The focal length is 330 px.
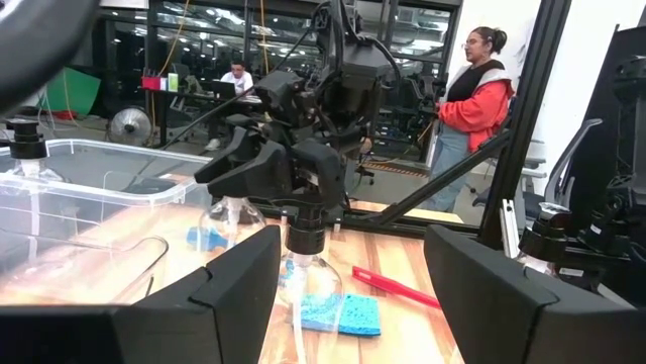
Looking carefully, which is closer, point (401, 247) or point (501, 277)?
point (501, 277)

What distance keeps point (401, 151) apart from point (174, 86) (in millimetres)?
2690

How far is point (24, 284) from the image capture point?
1.190ft

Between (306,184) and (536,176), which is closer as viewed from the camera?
(306,184)

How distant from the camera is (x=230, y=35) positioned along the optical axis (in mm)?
4170

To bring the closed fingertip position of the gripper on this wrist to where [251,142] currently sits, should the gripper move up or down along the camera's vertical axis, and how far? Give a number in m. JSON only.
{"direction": "up", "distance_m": 0.062}

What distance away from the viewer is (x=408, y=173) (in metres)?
3.874

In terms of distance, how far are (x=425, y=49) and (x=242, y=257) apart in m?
4.602

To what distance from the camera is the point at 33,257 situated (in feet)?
1.131

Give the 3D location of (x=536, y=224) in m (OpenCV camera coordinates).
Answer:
(0.161, 0.031, 0.248)

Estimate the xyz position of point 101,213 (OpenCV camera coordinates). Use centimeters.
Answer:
(-21.7, 2.8, 31.3)

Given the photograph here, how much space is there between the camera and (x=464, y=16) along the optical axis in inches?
146.63

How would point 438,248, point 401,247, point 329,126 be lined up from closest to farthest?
point 438,248
point 329,126
point 401,247

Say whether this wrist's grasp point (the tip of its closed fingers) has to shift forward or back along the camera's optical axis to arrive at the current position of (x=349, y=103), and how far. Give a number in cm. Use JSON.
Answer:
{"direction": "forward", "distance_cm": 17.0}

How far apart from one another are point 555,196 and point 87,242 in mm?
2213

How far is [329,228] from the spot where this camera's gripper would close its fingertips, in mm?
541

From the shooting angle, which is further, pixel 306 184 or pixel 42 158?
pixel 42 158

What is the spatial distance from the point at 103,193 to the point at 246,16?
4.411 m

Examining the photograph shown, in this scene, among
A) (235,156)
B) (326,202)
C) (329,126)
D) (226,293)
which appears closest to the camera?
(226,293)

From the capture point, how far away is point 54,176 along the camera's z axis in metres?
0.388

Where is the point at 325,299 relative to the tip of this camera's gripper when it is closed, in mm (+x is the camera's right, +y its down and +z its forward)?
(-10, 68, 138)

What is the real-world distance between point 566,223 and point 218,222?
12.21 inches

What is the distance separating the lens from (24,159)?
1.111ft

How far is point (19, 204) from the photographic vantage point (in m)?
0.317

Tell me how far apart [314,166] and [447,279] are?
0.159 metres

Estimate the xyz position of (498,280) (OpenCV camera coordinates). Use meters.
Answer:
(0.037, 0.020, 0.069)

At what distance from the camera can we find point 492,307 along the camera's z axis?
71mm
